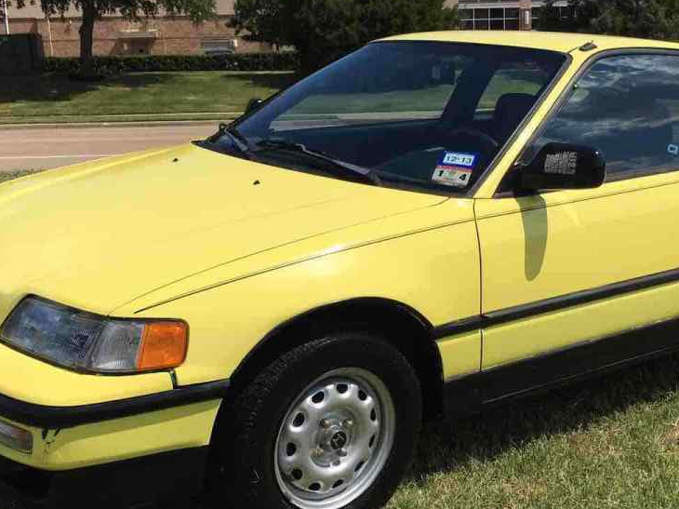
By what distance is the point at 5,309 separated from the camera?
287 centimetres

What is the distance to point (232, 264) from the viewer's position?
2.80 metres

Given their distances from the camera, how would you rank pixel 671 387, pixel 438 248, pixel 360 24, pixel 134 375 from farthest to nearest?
1. pixel 360 24
2. pixel 671 387
3. pixel 438 248
4. pixel 134 375

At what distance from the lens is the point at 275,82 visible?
3421cm

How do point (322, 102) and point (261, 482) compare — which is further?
point (322, 102)

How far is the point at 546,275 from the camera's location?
339 cm

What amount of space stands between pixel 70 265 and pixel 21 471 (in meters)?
0.62

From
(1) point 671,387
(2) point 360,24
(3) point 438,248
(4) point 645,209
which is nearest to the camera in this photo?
(3) point 438,248

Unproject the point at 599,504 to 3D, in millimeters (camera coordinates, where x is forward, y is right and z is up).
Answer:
(3310, 942, -907)

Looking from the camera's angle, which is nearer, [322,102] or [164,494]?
[164,494]

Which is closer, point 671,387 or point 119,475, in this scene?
point 119,475

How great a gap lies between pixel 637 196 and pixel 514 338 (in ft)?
2.71

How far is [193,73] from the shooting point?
126 ft

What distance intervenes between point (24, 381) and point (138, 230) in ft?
2.18

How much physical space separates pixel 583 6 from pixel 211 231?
1326 inches

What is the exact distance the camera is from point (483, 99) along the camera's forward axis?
3.84 metres

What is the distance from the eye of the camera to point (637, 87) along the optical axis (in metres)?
3.92

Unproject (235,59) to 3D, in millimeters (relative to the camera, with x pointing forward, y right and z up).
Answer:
(43410, -4756, 9000)

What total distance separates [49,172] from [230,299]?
1933 mm

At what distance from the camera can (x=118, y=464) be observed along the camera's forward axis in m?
2.66

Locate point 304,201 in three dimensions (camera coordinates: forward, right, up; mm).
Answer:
(3219, -119, 182)

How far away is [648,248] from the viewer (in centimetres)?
370

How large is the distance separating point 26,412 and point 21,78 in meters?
31.6
